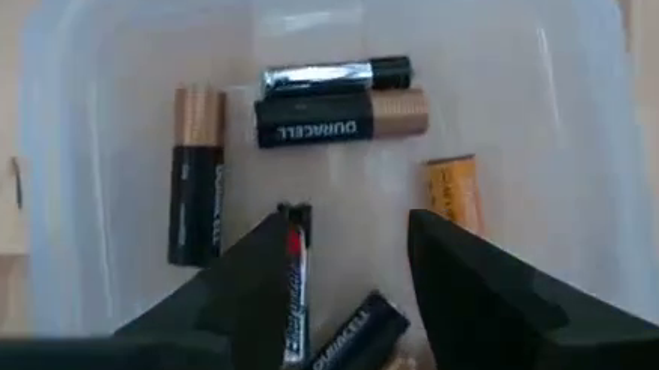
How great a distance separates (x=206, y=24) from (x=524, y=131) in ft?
0.31

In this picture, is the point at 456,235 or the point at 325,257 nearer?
the point at 456,235

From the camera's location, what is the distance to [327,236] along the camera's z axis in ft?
0.44

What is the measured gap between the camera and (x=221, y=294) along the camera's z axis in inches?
2.65

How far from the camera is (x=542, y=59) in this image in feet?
0.47

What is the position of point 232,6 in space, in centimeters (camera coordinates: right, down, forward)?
(-2.7, -5.0, 13.2)

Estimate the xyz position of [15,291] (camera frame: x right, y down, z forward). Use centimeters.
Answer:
(-8.1, 2.7, 12.3)

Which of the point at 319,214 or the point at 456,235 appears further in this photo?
the point at 319,214

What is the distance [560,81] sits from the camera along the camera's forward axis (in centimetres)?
14.3

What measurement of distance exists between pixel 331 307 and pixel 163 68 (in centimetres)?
7.9

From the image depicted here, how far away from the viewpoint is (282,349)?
0.316ft

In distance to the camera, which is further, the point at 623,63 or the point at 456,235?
the point at 623,63

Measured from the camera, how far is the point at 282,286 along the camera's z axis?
9.1 cm

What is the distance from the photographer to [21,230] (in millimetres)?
124

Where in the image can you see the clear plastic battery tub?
(97, 5)

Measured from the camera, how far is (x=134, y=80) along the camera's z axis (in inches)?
5.06

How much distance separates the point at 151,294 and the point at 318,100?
6.7cm

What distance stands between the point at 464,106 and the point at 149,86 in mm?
88
